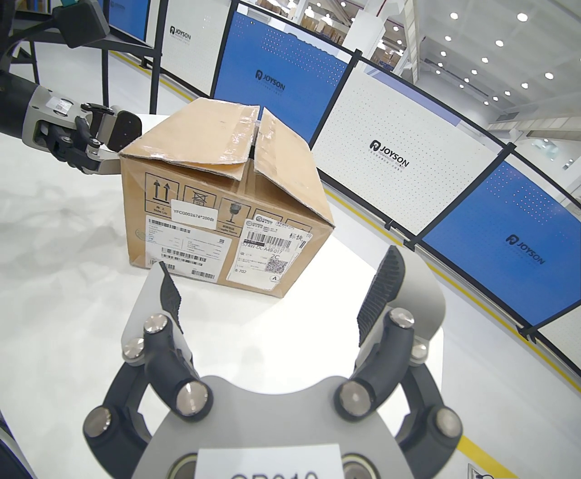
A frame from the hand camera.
[INFO] line length pixel (194, 10) to the box at (226, 203): 3.51 m.
[INFO] the box at (226, 203) camera range: 0.24 m.
[INFO] farther from lens, pixel (319, 167) or pixel (492, 163): Pixel (319, 167).
[INFO] Distance (pixel (475, 354), pixel (392, 148)): 1.81 m.
[INFO] direct distance pixel (295, 44)–pixel (398, 79): 1.05 m.
